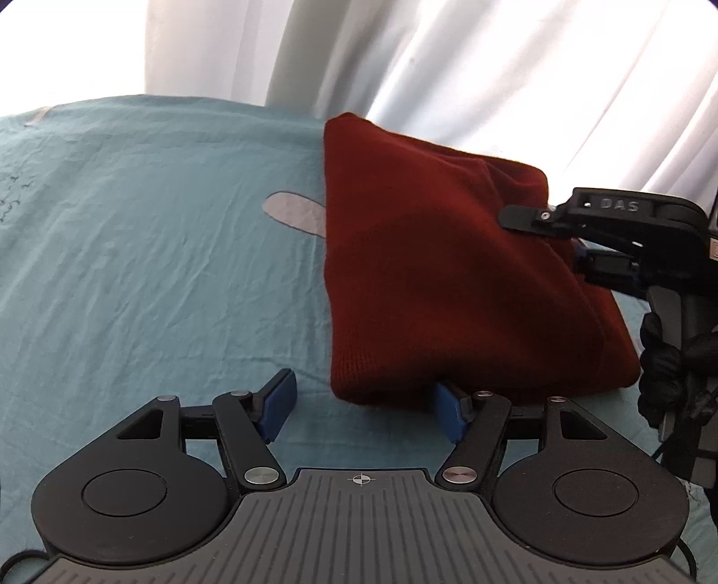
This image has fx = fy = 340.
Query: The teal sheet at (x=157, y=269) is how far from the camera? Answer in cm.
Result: 17.5 centimeters.
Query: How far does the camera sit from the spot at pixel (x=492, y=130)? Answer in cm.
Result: 43.8 centimeters.
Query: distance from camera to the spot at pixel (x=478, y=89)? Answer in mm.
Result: 382 millimeters.
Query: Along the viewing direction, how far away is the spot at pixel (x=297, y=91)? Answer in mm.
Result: 345 millimeters.
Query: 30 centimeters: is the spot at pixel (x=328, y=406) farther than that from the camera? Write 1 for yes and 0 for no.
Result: 0
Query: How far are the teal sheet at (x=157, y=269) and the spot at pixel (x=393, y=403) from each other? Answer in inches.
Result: 6.1 inches.
